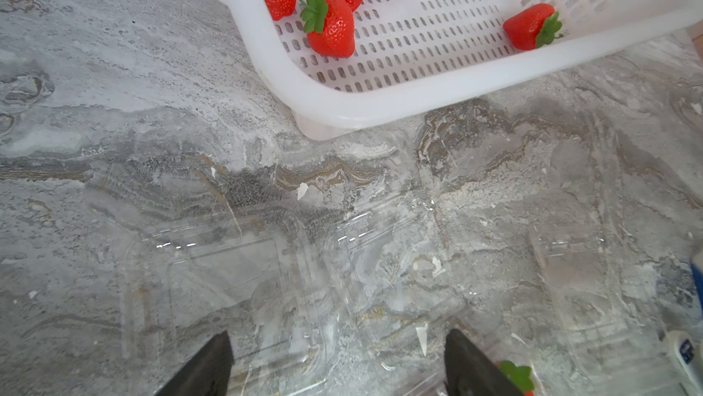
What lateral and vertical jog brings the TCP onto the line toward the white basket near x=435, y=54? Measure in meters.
right by 0.092 metres and up by 0.081 metres
